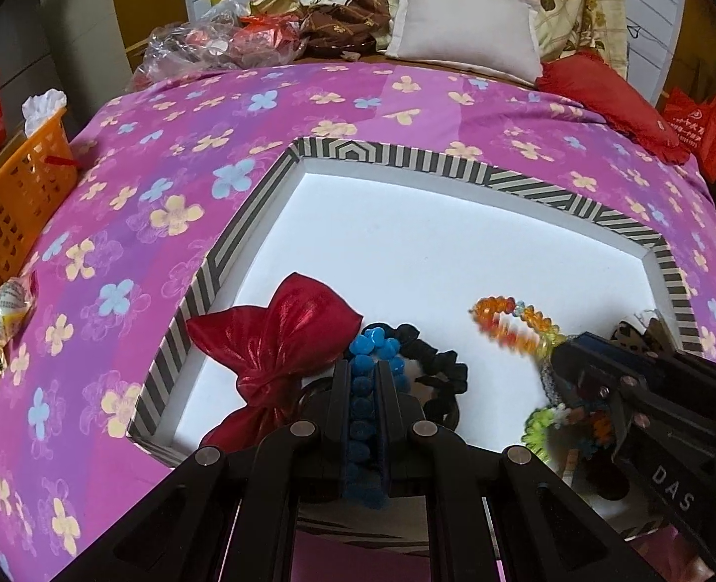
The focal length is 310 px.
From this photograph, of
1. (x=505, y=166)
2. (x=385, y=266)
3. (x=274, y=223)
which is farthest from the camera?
(x=505, y=166)

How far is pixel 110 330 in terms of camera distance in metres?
0.163

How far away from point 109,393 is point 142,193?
0.205m

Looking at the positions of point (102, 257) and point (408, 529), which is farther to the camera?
point (102, 257)

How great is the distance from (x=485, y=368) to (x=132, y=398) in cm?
20.4

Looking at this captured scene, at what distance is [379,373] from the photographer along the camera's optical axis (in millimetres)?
107

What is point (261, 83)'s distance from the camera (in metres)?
0.399

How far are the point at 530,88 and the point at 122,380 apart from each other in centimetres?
88.7

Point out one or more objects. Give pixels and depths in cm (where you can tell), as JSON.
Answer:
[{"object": "multicoloured bead bracelet", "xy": [512, 322]}, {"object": "orange basket", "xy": [10, 212]}, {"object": "red bow", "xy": [284, 340], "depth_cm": 13.7}, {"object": "black scrunchie", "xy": [433, 366], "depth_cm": 13.6}, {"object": "red bag", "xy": [697, 127]}, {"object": "blue bead bracelet", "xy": [370, 350]}]

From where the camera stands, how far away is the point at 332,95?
0.347 metres

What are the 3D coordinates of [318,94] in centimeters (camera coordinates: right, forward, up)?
(-5.2, 34.7, 26.2)

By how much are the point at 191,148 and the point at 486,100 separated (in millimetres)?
375

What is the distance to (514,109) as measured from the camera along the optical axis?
30.7cm

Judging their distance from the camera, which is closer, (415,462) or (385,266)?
(415,462)

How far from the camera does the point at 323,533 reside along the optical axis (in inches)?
3.13

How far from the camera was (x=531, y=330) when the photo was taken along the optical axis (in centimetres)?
15.9

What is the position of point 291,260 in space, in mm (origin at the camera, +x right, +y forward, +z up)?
(-41, 188, 19)

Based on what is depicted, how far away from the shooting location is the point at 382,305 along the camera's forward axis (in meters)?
0.170
